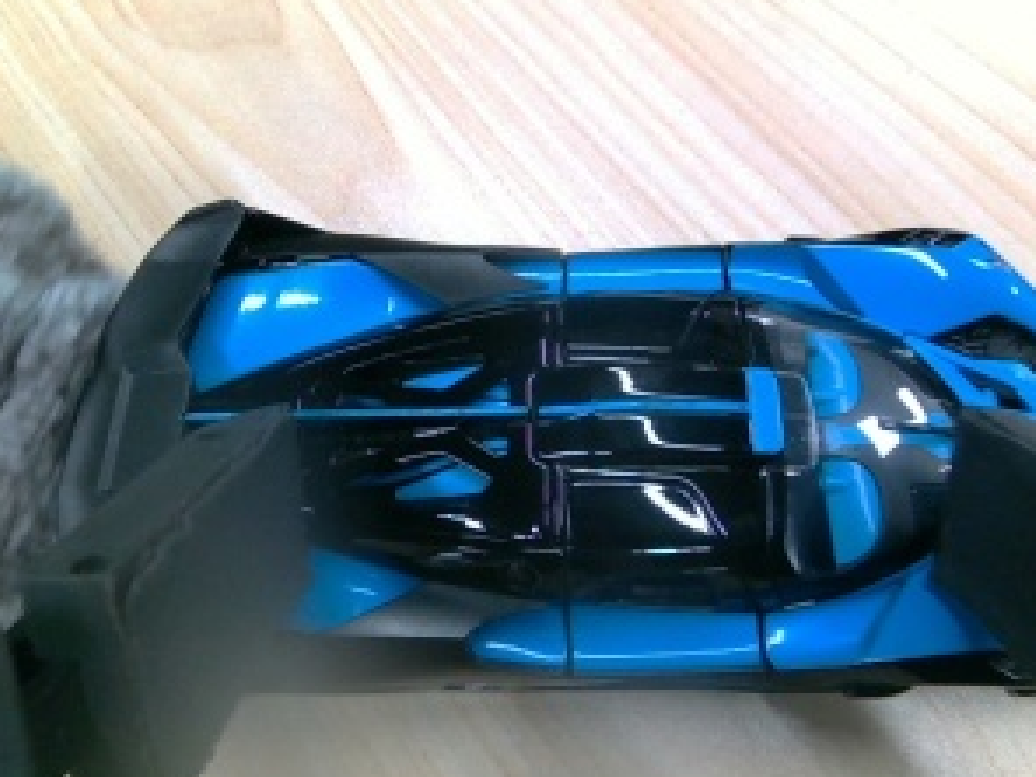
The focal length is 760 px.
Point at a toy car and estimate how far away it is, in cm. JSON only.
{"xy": [628, 442], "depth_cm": 9.4}
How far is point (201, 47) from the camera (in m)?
0.171
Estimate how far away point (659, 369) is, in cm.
9.8
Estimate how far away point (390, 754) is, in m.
0.113
